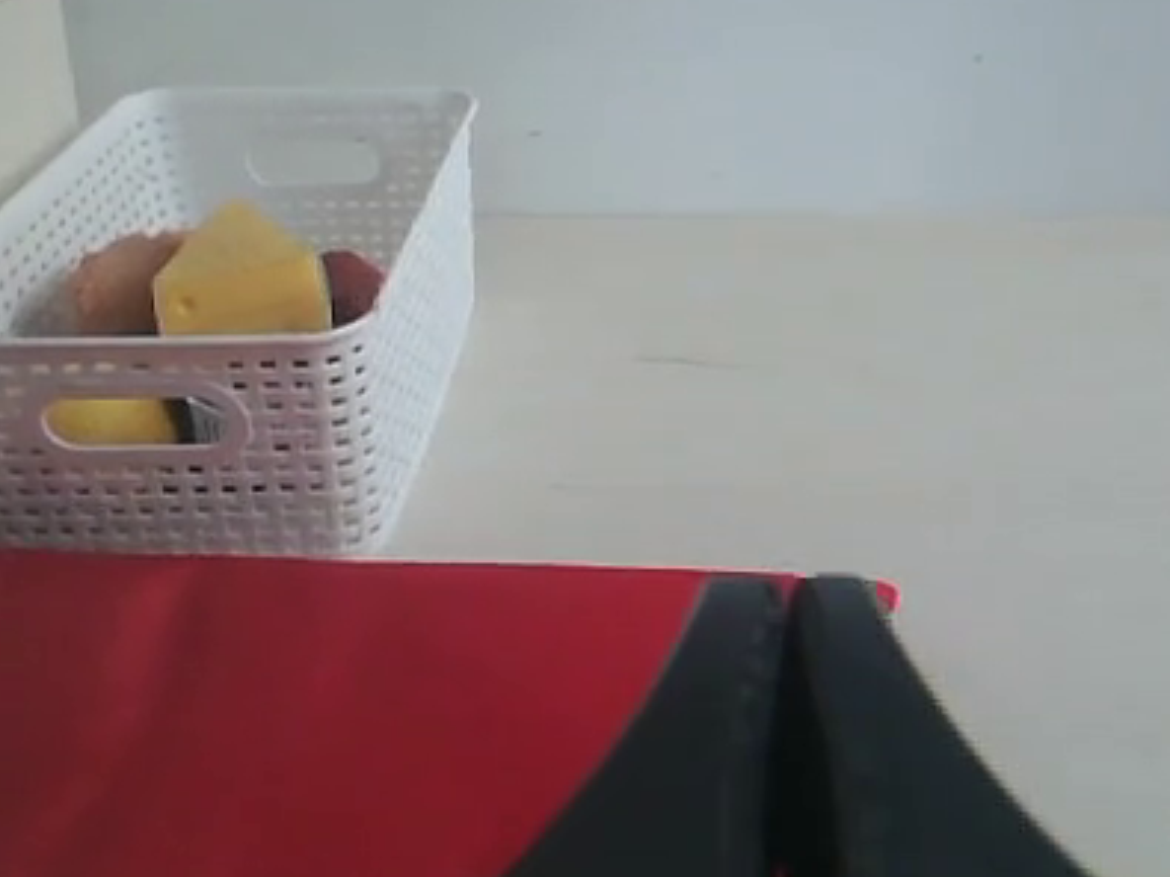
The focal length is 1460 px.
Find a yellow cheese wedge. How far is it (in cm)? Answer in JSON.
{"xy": [238, 277], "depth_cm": 47.4}
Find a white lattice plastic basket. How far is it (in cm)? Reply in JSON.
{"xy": [324, 416], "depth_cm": 44.3}
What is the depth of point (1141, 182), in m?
0.707
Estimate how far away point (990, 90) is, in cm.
68.4
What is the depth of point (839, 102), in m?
0.689
